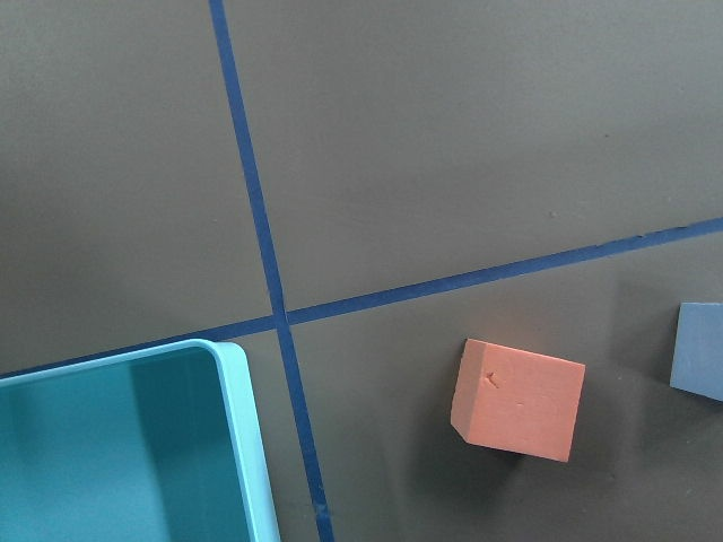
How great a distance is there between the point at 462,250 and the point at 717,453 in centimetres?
23.5

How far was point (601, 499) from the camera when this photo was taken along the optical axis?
1.220 feet

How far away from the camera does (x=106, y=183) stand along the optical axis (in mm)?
372

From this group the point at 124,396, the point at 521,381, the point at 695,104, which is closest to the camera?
the point at 521,381

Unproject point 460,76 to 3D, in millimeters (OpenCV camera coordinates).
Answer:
(72, -144, 383)

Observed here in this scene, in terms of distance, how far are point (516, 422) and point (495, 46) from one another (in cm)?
26.6

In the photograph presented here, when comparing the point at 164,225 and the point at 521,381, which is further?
the point at 164,225

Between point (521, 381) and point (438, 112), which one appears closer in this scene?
point (521, 381)

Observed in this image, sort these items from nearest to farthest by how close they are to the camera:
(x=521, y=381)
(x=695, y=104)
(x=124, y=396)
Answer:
(x=521, y=381), (x=124, y=396), (x=695, y=104)

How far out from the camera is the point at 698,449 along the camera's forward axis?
376 millimetres

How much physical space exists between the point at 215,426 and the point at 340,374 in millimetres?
93

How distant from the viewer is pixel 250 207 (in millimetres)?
374

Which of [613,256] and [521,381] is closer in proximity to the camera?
[521,381]

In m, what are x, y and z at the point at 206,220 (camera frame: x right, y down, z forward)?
(-0.111, -0.038, 0.373)

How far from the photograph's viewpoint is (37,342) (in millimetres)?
366

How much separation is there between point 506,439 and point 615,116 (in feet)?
0.81

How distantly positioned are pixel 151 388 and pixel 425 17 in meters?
0.33

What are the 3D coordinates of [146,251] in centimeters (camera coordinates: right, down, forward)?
(-15.2, -1.6, 37.1)

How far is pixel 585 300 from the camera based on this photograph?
0.38 m

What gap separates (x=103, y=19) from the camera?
0.38 metres

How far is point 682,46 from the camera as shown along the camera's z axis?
390 millimetres

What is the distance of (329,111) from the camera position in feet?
1.24

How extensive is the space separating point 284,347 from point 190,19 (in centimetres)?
24.6
